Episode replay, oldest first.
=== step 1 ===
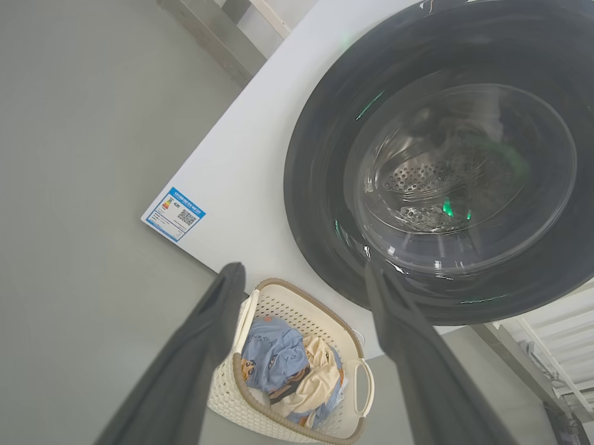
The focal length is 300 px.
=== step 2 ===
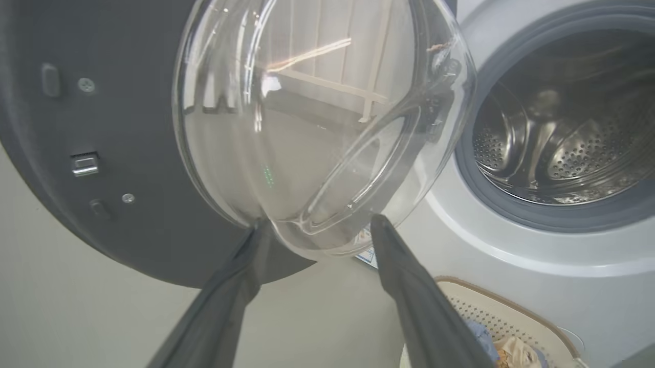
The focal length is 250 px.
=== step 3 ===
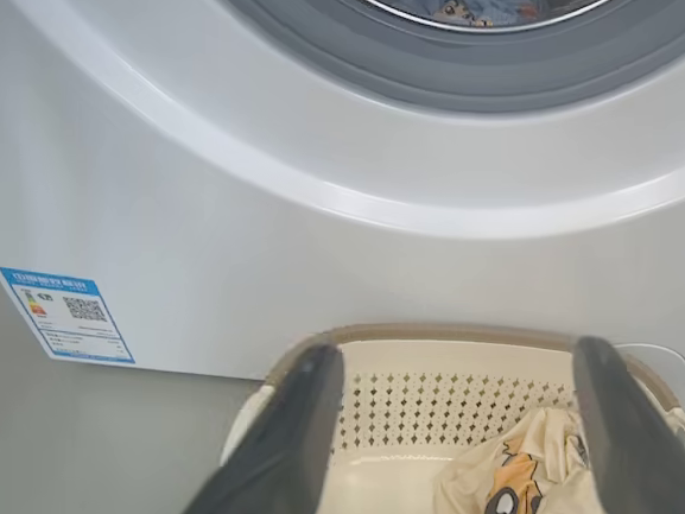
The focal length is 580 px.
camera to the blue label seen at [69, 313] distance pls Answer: Roughly 48cm.
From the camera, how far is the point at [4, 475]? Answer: About 49cm from the camera.
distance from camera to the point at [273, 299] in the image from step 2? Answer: 56cm.
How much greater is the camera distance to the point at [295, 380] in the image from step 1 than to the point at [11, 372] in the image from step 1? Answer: Close to 20cm.
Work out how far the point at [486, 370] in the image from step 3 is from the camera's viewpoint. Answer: Looks like 44cm.
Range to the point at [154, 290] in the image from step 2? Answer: Somewhere near 52cm.
